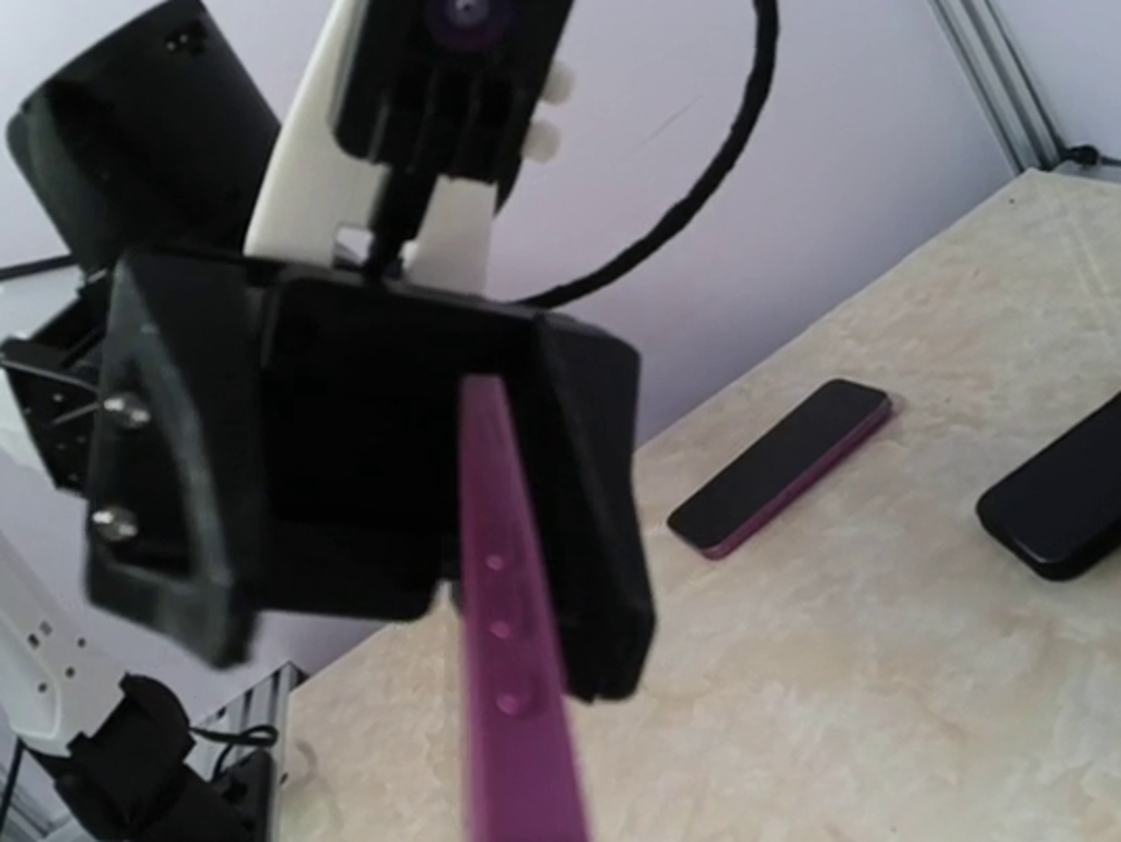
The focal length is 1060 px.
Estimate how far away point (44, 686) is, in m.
0.562
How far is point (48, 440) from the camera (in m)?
0.332
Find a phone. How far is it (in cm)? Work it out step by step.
Location: (834, 422)
Edges: (690, 543), (872, 388)
Span in the image = √((872 - 690)² + (543 - 388)²) = 239 px
Physical span ≈ 14.7 cm
Depth = focal length · physical span / span in the image = 1060 · 14.7 / 239 = 65.2 cm
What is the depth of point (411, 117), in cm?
18.3
